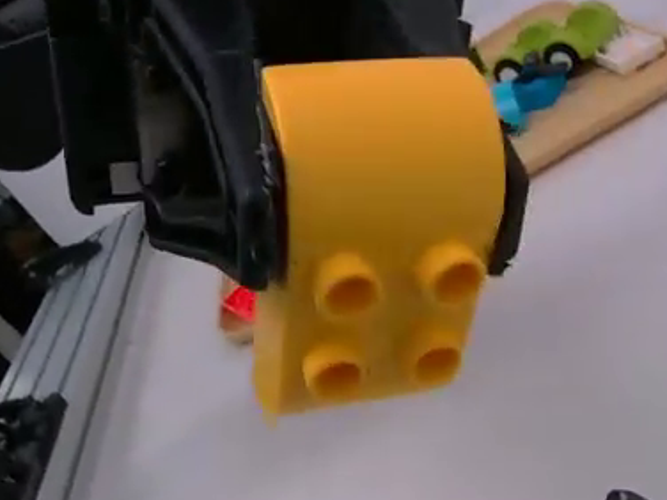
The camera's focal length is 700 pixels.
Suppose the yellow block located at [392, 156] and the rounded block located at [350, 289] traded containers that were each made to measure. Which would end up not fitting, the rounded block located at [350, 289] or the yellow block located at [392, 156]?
The yellow block.
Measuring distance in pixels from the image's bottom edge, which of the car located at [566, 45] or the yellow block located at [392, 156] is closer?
The yellow block.
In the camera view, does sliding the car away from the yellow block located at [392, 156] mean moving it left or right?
Right.
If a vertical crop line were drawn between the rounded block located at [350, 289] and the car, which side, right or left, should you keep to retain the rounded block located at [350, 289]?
Left.
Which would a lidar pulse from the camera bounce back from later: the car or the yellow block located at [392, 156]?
The car.
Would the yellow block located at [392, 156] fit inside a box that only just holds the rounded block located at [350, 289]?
No.
